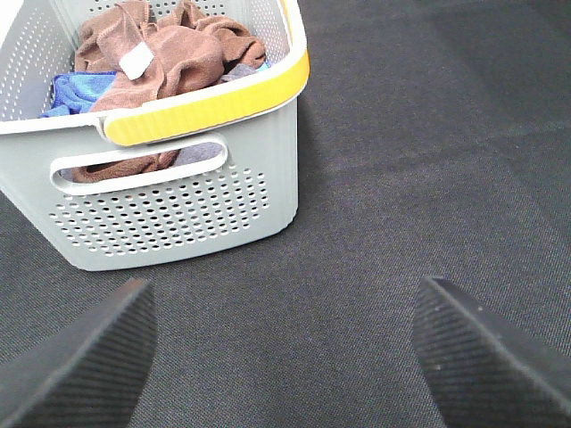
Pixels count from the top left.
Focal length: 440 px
After flipping this image so left swaps with right, is the grey perforated basket located at (179, 215) on the right or left? Right
For a narrow frame that holds only half the photo, left or right, which half should go in so the part of the blue cloth located at (76, 89) is included? Left
If the left half of the photo were blacked out, could you still see the part of the grey perforated basket located at (179, 215)? No
